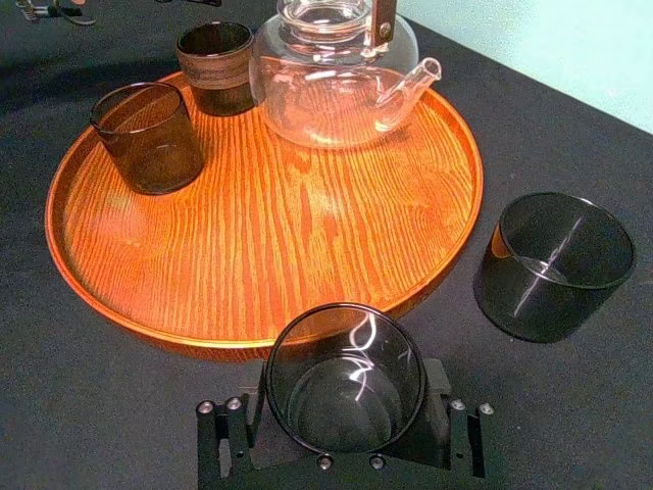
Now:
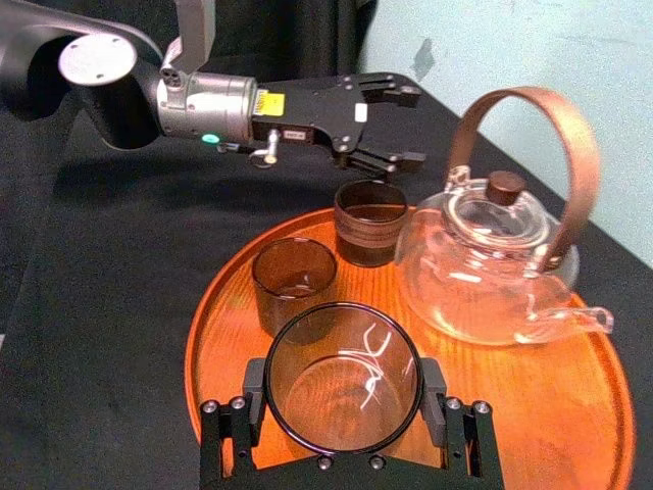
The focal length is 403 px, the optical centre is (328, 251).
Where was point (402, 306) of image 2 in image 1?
[272, 138]
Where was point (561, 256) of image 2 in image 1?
[389, 23]
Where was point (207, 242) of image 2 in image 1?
[56, 131]
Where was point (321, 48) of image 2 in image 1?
out of view
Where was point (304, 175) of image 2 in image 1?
[153, 51]
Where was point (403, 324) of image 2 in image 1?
[275, 151]
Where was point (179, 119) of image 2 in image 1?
out of view
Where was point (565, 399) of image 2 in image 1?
[429, 172]
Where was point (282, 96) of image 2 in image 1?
out of view
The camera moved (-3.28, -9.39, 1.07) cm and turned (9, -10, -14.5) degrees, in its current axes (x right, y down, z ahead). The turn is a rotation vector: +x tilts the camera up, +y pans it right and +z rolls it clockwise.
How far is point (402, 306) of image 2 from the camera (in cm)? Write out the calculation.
Same point in image 1: (272, 138)
Lens distortion: small
Corrected for the turn = (272, 138) rotated by (-9, 10, 14.5) degrees = (364, 202)
Parallax in y = 202 − 306 = -104 px
Pixels from centre = 202 − 251 = -49 px
Depth = (focal length × move down − pixels from centre × move ahead) ÷ parallax = (403 × (-9.39) − (-49) × 1.07) ÷ (-104) = (-3784.17 − (-52.43)) ÷ (-104) = -3731.74 ÷ (-104) = 35.9 cm
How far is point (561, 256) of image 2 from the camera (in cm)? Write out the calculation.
Same point in image 1: (389, 23)
Lens distortion: small
Corrected for the turn = (389, 23) rotated by (-9, 10, 14.5) degrees = (504, 121)
Parallax in y = 121 − 256 = -135 px
Pixels from centre = 121 − 251 = -130 px
Depth = (focal length × move down − pixels from centre × move ahead) ÷ parallax = (403 × (-9.39) − (-130) × 1.07) ÷ (-135) = (-3784.17 − (-139.1)) ÷ (-135) = -3645.07 ÷ (-135) = 27.0 cm
